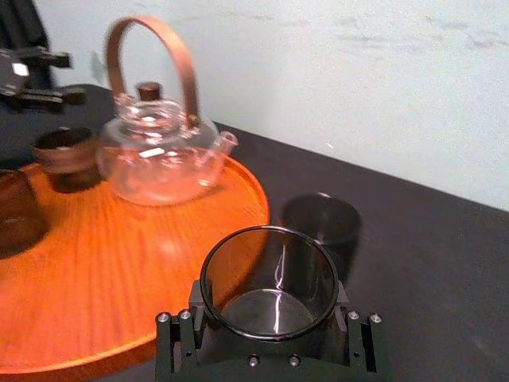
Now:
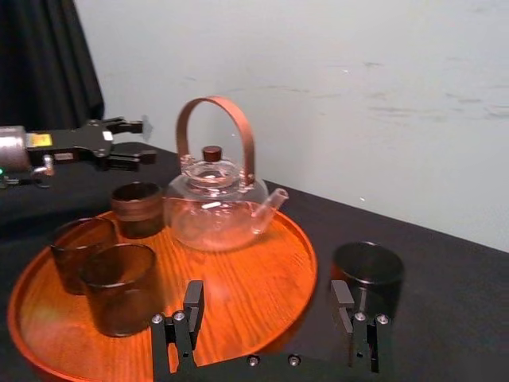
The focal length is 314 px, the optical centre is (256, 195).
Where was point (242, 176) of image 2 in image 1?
[182, 117]
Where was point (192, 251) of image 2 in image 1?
[132, 206]
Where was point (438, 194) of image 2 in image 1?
[410, 139]
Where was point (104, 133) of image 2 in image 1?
[15, 66]
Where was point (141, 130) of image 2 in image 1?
[68, 65]
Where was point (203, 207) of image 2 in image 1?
[141, 155]
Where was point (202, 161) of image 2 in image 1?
[139, 100]
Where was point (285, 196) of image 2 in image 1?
[233, 141]
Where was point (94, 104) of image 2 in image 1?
[34, 38]
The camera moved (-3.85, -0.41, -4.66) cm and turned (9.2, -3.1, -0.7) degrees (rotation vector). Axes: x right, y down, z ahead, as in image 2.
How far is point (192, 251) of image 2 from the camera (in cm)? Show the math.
Match in image 1: (132, 206)
Lens distortion: small
Without the rotation = (132, 206) rotated by (-9.2, 3.1, 0.7) degrees = (149, 255)
Disparity in x = 149 - 192 = -43 px
Pixels from centre = 149 - 256 = -107 px
Depth = (focal length * move right - pixels from centre * move ahead) / disparity = (314 * (-3.85) - (-107) * (-4.66)) / (-43) = (-1208.9 - 498.62) / (-43) = -1707.52 / (-43) = 39.7 cm
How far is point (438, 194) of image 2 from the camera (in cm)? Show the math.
Match in image 1: (410, 139)
Lens distortion: small
Without the rotation = (410, 139) rotated by (-9.2, 3.1, 0.7) degrees = (430, 191)
Disparity in x = 430 - 438 = -8 px, too small to triangulate
Estimated depth: about 43.9 cm
